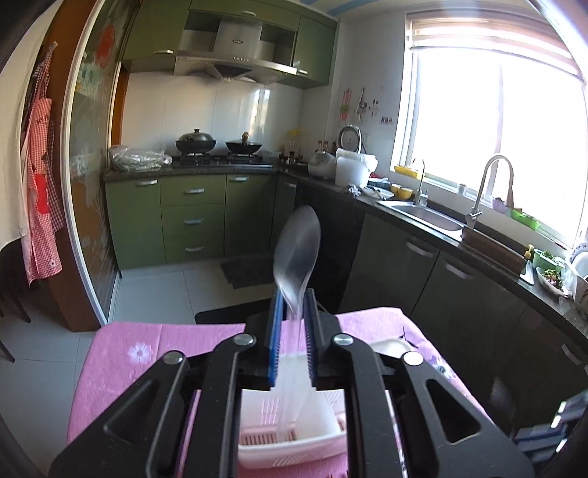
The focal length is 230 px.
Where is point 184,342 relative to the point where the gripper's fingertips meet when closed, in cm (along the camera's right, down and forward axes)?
(-16.5, 12.2, 16.5)

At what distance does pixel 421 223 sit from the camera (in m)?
0.811

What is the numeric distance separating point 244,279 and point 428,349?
1.475m

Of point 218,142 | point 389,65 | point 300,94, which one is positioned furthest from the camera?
point 300,94

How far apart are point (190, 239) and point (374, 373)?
1.695 metres

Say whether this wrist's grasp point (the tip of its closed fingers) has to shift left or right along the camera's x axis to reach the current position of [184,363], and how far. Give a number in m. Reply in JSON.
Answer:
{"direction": "left", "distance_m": 0.037}

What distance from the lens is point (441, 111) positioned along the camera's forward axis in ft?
3.597

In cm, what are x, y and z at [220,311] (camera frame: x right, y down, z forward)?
(-45.0, 44.2, 133.2)

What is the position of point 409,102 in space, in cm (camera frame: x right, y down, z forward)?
(86.4, -101.0, 125.8)

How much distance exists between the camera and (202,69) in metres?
1.342

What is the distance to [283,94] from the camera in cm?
191.8

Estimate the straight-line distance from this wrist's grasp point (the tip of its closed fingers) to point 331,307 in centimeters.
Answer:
127.8

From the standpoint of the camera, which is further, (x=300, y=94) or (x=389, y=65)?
(x=300, y=94)

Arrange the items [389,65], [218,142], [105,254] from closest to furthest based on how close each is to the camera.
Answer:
[105,254] → [389,65] → [218,142]

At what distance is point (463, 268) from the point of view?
1.994ft

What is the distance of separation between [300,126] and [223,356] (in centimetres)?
237.6

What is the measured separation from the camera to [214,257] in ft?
5.707

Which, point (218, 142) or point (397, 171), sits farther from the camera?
point (218, 142)

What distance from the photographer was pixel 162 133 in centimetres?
152.5

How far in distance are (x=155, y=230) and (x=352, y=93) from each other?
74.81 inches

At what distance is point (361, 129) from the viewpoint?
1589mm

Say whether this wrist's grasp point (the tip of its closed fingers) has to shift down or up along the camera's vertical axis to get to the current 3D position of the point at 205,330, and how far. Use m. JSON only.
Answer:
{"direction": "down", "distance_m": 0.109}

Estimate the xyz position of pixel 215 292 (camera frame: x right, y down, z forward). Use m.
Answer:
(-0.528, 0.355, 1.489)

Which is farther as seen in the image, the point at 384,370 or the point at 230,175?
the point at 230,175

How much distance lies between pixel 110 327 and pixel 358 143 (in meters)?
1.608

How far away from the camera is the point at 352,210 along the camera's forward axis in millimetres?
1075

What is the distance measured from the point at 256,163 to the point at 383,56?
1.391 metres
